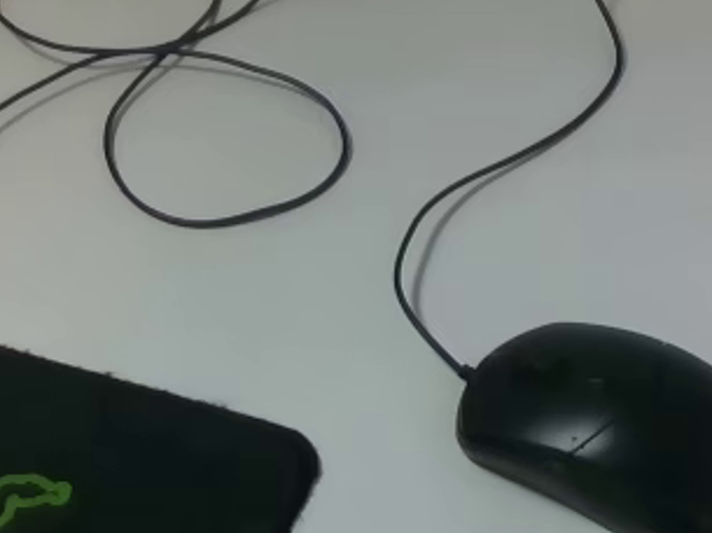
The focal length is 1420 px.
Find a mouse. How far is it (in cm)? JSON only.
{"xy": [603, 417], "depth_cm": 42.1}
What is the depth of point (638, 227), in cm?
51.5
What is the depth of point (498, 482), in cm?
45.0
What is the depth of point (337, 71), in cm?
58.8
